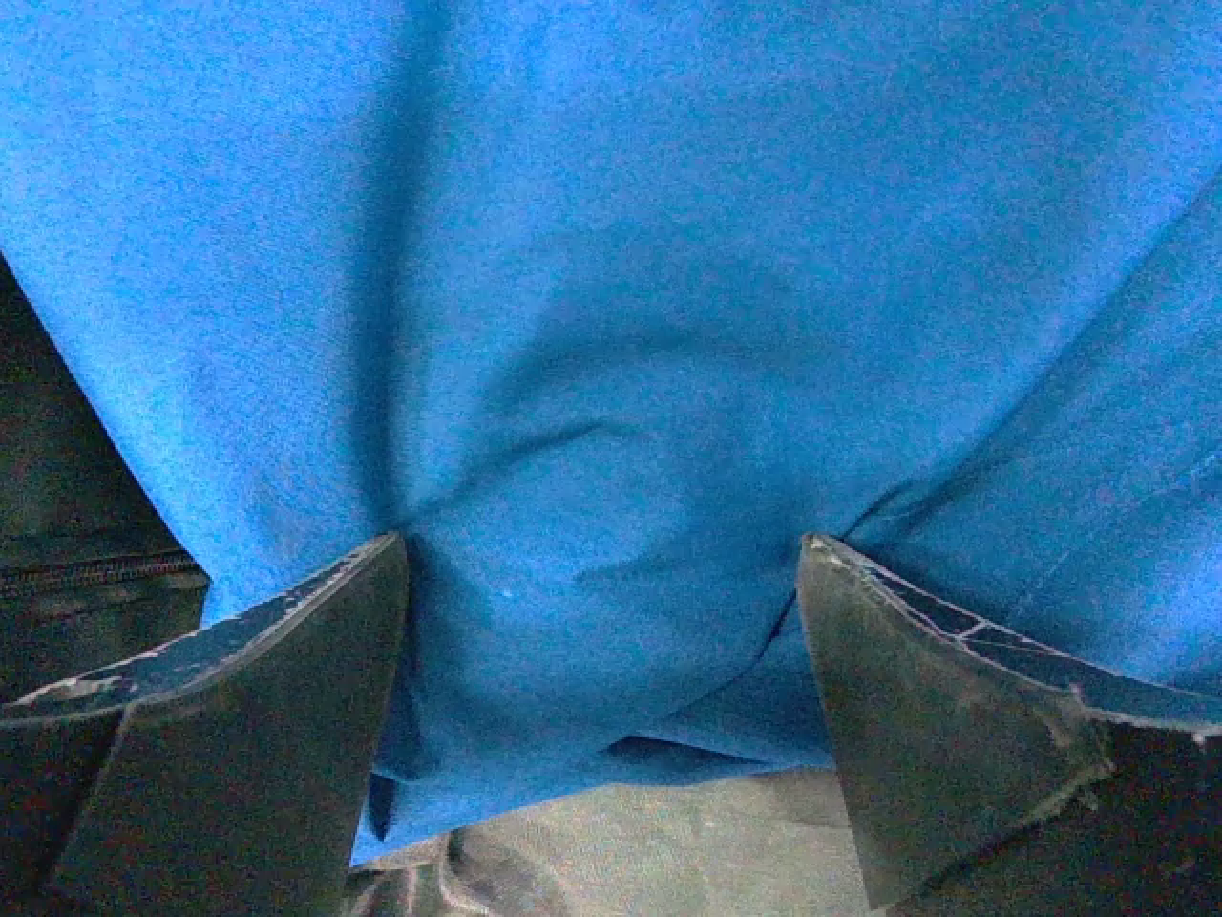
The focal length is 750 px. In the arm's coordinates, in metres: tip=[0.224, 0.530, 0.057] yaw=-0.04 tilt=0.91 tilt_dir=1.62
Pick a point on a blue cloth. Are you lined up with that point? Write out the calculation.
Blue cloth: pixel (600, 297)
Where the gripper would land, going straight down: (601, 545)
Offset right in the image ≈ 0.002 m
Offset up in the image ≈ 0.045 m
Image right, in the arm's axes = (cos(yaw), sin(yaw)) = (cos(-0.04), sin(-0.04)) = (0.999, -0.040)
Image up, in the arm's axes = (-sin(yaw), cos(yaw)) = (0.040, 0.999)
Move = offset right × image right + offset up × image up = 0.002 × (0.999, -0.040) + 0.045 × (0.040, 0.999) = (0.004, 0.045) m
Target = tip + move = (0.224, 0.530) + (0.004, 0.045) = (0.228, 0.575) m
Distance to move = √(0.004² + 0.045²) = 0.045 m
Lined up (within 0.02 m)? 0.045 ≥ 0.02, so no
